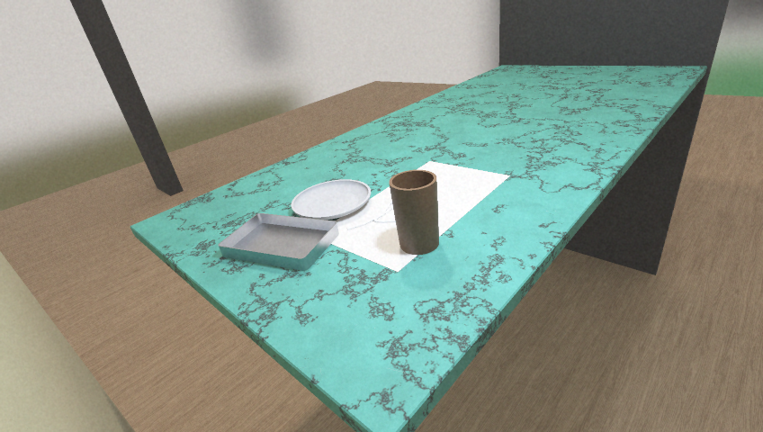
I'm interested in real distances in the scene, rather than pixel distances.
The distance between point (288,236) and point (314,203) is 4.9 inches.
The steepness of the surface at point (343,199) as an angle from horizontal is 0°.
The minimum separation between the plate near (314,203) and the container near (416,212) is 4.9 inches.
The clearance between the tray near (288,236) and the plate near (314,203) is 0.4 inches.
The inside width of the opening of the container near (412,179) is 2.5 inches.
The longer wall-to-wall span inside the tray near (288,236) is 7.1 inches.
